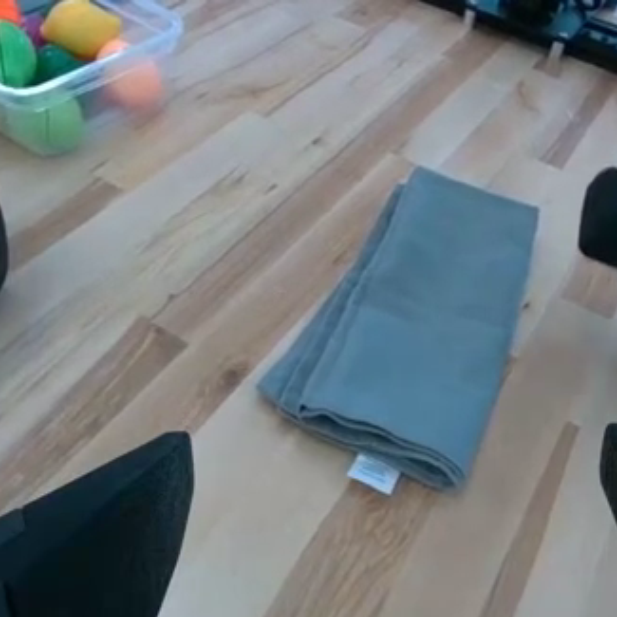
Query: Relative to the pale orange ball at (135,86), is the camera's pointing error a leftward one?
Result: No
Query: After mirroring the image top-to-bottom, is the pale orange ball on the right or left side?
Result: Left
